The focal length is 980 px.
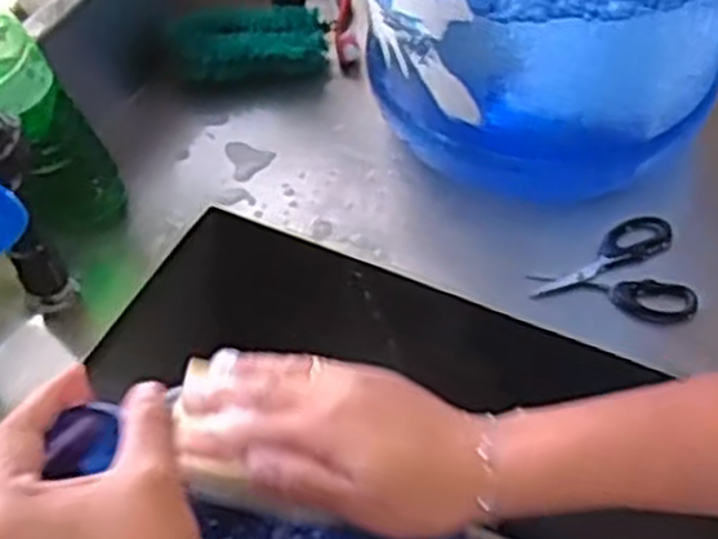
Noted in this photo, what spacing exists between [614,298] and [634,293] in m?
0.01

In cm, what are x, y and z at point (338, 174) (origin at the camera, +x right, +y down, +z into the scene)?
(-1.5, -7.0, 72.7)

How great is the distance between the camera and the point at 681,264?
0.64m

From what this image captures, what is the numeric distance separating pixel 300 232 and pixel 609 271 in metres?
0.22

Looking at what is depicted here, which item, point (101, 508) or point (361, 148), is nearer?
point (101, 508)

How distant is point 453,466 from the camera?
0.42 metres

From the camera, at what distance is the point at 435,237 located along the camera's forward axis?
0.69 m

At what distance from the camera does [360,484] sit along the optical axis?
424 millimetres

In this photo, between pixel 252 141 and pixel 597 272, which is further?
pixel 252 141

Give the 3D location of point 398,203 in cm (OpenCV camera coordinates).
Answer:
(2.9, -4.8, 70.4)

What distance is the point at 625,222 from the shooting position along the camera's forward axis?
66.5cm

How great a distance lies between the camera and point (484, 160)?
0.64 metres

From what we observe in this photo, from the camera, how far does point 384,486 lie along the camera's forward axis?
1.390ft

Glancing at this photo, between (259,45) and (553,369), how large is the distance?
33.3 centimetres

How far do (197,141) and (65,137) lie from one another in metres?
0.12

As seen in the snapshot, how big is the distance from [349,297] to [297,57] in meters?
0.19

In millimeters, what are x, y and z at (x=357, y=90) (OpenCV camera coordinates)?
(-1, -143, 790)

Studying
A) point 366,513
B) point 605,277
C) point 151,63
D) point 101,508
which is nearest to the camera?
point 101,508

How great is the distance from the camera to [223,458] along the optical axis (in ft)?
1.50

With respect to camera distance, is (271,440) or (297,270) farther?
(297,270)

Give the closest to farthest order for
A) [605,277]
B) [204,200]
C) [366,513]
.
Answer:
1. [366,513]
2. [605,277]
3. [204,200]

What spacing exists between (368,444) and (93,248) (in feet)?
1.16

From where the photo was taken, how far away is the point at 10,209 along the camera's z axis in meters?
0.27
